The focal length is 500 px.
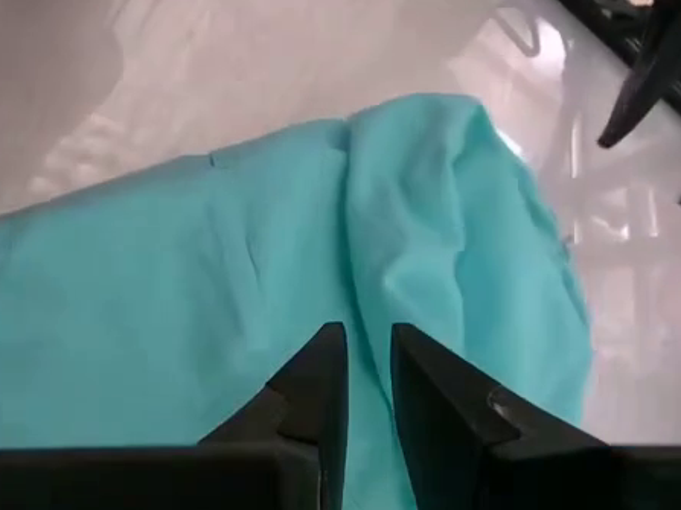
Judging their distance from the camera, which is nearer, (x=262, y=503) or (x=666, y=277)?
(x=262, y=503)

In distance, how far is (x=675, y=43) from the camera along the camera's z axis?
0.786ft

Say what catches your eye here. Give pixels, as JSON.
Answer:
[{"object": "teal garment", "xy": [363, 312]}]

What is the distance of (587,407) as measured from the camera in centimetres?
36.6

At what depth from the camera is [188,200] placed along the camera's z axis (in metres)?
0.219

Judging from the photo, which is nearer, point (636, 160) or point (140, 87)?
point (140, 87)

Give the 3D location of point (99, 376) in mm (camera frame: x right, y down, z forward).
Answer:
(-91, 46, 181)

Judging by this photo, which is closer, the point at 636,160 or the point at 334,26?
the point at 334,26

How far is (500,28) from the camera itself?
1.492 feet

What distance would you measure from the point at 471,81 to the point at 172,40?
244mm

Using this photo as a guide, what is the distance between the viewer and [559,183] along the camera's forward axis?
43.4 centimetres

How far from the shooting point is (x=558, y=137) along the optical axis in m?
0.455

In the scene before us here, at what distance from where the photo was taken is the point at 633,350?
1.389ft

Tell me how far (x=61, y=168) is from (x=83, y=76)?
0.048 metres

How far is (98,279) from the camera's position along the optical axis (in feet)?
0.626

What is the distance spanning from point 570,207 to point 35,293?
406mm

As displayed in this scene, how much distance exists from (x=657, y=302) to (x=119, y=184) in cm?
47.8

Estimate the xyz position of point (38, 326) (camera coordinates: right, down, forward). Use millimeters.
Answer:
(-111, 26, 176)
